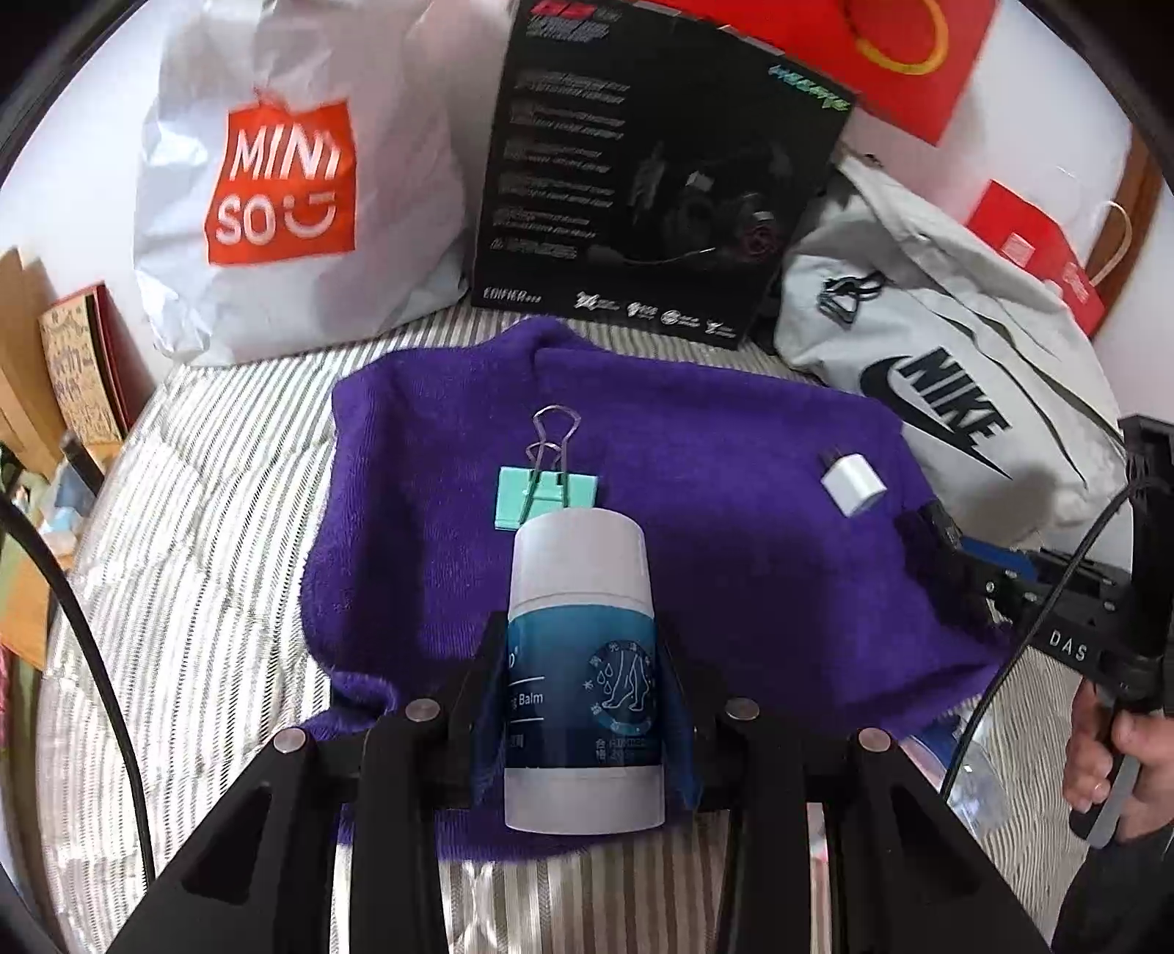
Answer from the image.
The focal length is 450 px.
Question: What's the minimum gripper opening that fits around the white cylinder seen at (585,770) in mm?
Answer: 31 mm

